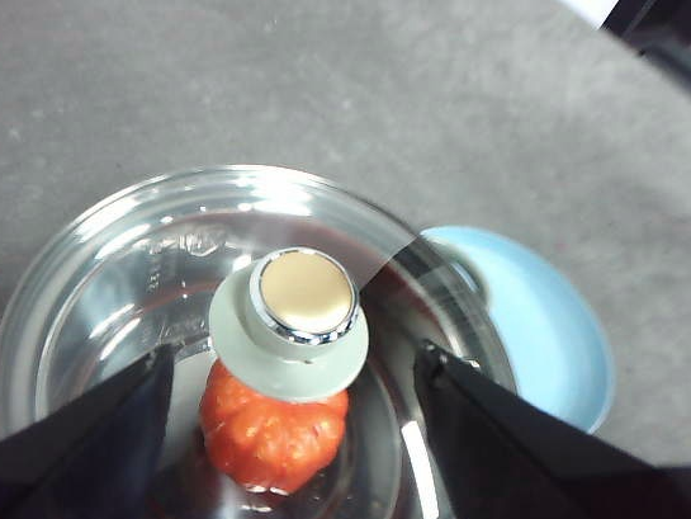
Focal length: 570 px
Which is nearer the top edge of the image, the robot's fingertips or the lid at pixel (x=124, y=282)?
The lid at pixel (x=124, y=282).

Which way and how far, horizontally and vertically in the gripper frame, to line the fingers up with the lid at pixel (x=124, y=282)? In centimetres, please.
Left: 9.2 cm, down: 5.6 cm.

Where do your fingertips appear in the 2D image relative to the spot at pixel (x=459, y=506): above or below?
Above.

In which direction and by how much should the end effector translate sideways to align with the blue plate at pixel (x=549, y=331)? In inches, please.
Right: 8.5 in.

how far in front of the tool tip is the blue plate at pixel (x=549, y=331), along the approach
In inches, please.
About 12.7 in.

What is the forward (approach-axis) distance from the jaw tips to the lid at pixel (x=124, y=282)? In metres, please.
About 0.169 m.

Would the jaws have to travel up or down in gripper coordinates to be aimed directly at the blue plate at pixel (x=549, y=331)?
Down.

